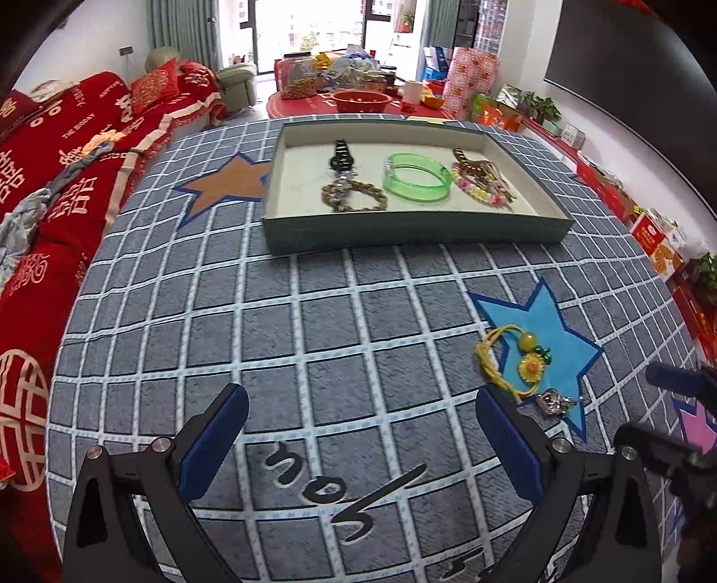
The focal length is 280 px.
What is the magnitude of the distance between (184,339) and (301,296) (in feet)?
0.285

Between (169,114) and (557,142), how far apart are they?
249.1 centimetres

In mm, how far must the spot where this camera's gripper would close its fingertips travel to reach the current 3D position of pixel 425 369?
46

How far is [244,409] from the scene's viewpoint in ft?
0.344

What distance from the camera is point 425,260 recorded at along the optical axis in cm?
20.5

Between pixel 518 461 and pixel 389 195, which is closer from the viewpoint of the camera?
pixel 518 461

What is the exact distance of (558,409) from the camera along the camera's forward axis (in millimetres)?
137

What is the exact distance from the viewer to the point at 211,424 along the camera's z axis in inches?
3.05

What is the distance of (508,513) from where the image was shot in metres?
0.107

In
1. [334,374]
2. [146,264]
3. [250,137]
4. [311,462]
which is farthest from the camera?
[250,137]

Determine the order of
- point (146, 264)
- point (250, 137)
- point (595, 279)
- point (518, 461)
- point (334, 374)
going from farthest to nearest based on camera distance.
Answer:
point (250, 137) > point (595, 279) > point (146, 264) > point (334, 374) > point (518, 461)

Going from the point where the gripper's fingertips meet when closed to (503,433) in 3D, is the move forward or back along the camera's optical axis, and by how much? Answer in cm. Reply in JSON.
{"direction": "back", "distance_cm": 5.0}

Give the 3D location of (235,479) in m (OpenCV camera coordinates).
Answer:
(-0.066, 0.090, 0.114)

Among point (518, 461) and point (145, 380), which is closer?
point (518, 461)

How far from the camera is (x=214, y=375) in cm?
14.5

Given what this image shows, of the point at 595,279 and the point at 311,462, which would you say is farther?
the point at 595,279

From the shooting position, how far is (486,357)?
0.511 ft

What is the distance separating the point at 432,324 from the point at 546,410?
3.82 inches

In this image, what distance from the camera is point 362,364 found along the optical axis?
156 mm

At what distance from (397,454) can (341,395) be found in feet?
0.144

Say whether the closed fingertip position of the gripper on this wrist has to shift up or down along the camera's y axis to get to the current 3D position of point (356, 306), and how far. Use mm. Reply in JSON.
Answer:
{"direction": "up", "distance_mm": 35}

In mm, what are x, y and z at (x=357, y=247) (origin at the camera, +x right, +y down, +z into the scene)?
(-3, -45, 207)

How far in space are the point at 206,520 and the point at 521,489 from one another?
0.149 metres

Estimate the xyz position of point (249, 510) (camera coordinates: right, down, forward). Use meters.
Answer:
(-0.058, 0.104, 0.105)

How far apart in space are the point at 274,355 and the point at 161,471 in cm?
10.5

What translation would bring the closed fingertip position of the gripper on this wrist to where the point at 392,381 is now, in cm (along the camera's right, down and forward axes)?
(1.7, 0.7, 2.1)

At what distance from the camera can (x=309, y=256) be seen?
20.1 centimetres
